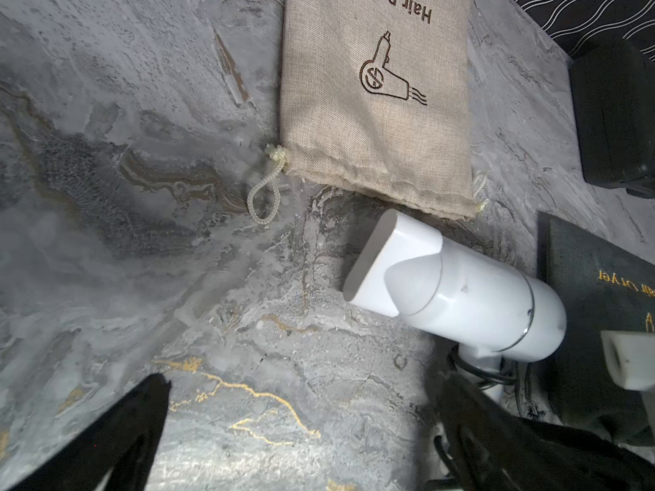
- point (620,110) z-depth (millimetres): 418
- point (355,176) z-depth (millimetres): 215
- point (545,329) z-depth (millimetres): 215
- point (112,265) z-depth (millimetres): 146
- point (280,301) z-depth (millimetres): 193
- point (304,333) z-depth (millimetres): 200
